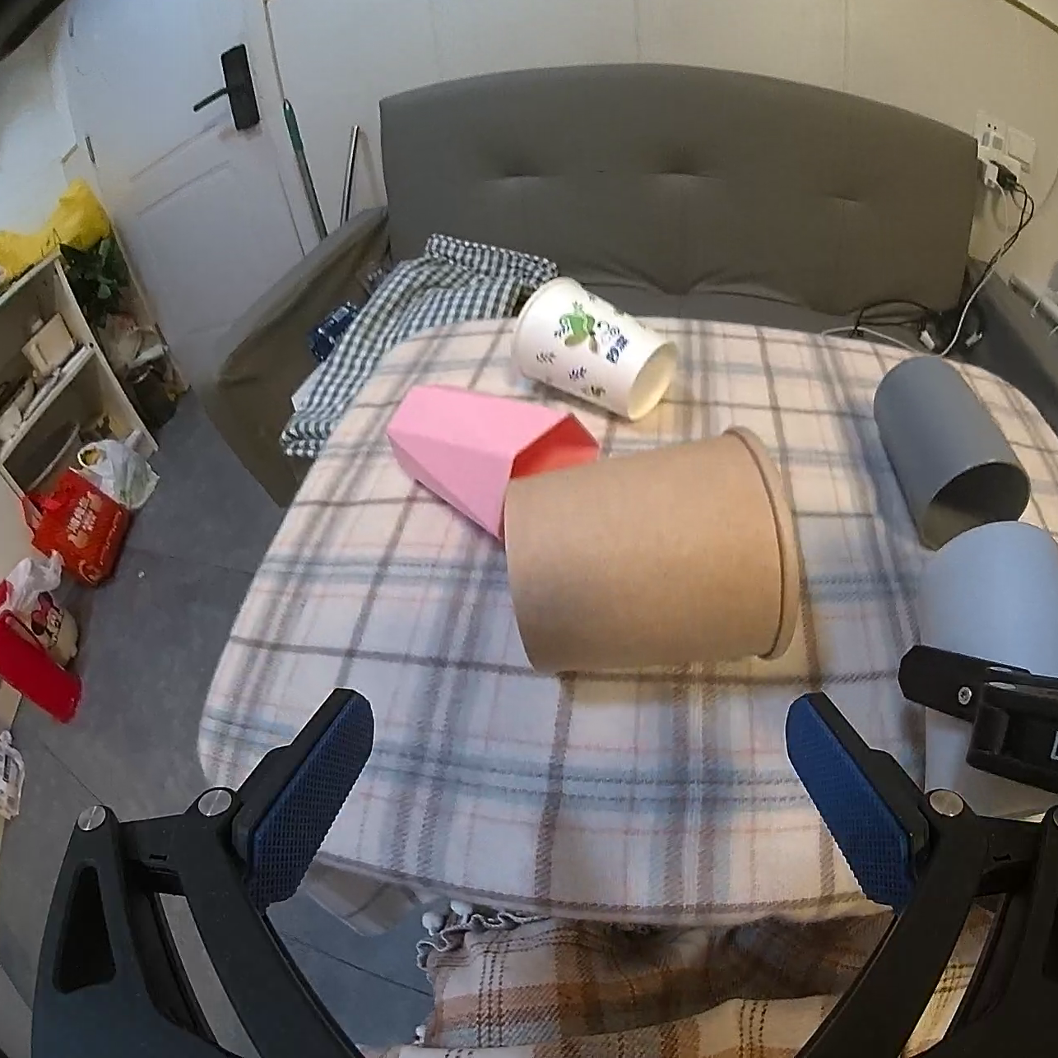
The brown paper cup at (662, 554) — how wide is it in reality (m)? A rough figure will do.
0.09 m
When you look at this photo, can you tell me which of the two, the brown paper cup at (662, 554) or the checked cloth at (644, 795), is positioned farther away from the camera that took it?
the checked cloth
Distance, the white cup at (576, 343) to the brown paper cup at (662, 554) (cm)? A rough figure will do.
17 cm
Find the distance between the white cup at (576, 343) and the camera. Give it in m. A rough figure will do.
0.27 m
